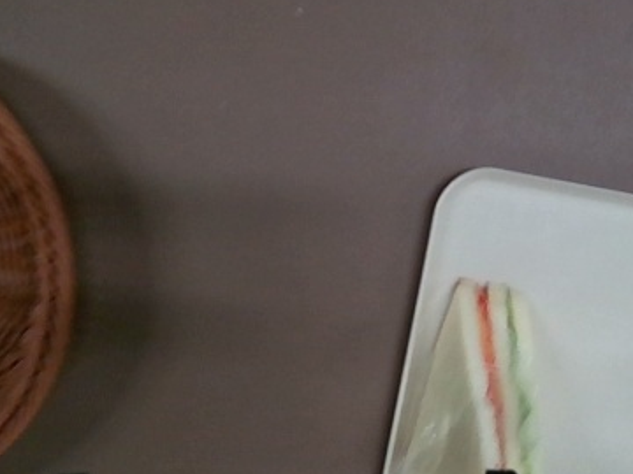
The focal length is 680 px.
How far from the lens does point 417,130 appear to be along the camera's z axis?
0.439m

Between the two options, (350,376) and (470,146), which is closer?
(470,146)

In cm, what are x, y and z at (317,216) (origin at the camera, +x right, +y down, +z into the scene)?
(0.1, -1.4, 45.0)

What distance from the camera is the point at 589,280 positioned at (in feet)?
1.467

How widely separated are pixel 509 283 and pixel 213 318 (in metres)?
0.198

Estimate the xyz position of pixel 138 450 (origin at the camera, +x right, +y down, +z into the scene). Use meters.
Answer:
(-0.119, 0.144, 0.480)

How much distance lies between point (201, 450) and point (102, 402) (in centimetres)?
7.3

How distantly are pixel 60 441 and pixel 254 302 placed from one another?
16.1 cm

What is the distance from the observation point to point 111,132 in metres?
0.446

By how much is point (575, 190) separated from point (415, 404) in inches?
7.14

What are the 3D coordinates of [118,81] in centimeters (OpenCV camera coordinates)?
(-12.4, -9.9, 44.1)

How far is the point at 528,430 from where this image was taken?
41.7 cm

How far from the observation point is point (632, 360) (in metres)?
0.455

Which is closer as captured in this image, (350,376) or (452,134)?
(452,134)

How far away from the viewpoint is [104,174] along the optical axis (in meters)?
0.451

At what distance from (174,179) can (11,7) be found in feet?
0.476

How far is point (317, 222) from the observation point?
0.451 metres

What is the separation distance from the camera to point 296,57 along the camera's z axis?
0.435 m

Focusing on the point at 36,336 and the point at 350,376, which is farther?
the point at 350,376

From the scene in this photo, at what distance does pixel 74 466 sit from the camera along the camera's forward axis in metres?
0.483

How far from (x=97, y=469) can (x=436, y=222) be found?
0.284 m
